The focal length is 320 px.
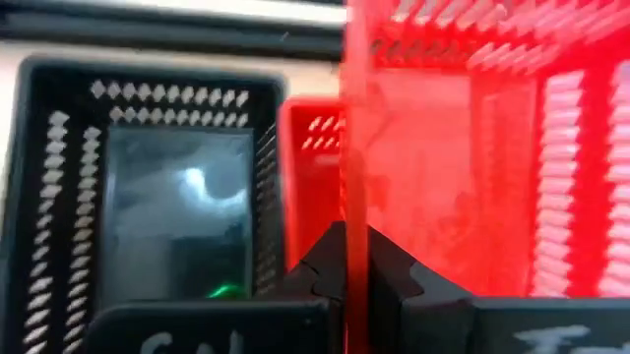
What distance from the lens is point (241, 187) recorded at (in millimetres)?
204

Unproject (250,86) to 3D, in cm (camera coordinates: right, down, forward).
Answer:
(-3.5, -4.9, 16.6)

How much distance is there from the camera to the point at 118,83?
0.16m

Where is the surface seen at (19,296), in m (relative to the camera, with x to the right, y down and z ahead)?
(-0.126, 0.049, 0.134)

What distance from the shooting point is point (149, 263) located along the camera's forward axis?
0.19 meters

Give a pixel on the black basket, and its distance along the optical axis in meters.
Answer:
(149, 187), 0.193 meters

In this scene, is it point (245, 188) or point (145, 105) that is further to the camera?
point (245, 188)

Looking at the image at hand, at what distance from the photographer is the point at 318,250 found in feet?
0.27

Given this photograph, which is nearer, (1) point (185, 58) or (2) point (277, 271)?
(2) point (277, 271)

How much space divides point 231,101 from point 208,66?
2.12 inches

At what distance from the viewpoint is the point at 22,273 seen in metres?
0.13

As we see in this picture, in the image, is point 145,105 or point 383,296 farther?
point 145,105

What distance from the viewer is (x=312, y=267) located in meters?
0.07

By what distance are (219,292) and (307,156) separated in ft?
0.33

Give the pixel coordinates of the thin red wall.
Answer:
[354,147]

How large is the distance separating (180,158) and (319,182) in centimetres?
8.8

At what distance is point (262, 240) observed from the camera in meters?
0.18

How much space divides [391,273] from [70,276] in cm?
17.1

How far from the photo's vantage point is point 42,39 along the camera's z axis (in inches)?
7.49
